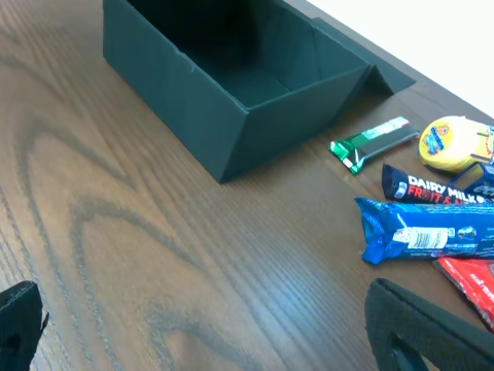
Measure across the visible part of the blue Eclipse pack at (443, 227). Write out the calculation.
Physical span ≈ 4.1 cm
Endpoints: (443, 204), (443, 256)
Span in the image = 256 - 204 = 52 px
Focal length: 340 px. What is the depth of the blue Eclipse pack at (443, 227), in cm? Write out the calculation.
Depth = focal length · physical span / span in the image = 340 · 4.1 / 52 = 26.8 cm
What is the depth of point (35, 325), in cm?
9.3
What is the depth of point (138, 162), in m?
0.284
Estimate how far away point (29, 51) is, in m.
0.348
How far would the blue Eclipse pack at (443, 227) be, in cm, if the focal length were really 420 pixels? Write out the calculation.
Depth = focal length · physical span / span in the image = 420 · 4.1 / 52 = 33.1 cm
